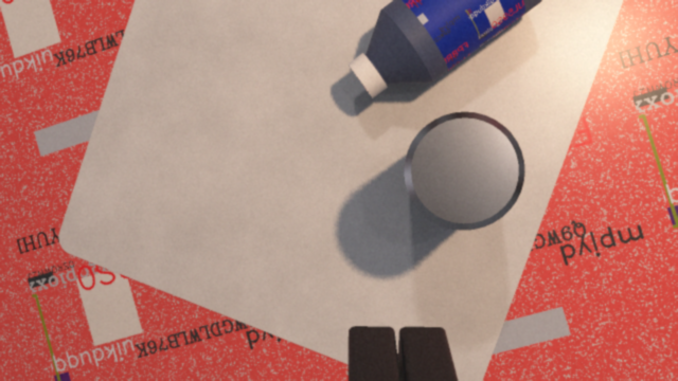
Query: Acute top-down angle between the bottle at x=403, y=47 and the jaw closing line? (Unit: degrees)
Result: roughly 36°
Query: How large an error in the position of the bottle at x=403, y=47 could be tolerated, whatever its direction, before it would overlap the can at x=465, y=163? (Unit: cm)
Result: roughly 3.4 cm
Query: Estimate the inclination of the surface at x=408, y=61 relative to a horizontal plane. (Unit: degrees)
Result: roughly 46°
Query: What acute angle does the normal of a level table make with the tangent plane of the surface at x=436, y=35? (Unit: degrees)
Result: roughly 67°
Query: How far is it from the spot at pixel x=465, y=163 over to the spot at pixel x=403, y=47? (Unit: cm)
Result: roughly 10.8 cm
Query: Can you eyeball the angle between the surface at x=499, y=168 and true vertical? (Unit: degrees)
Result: roughly 90°
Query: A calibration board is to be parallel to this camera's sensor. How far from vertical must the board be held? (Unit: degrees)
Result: roughly 82°
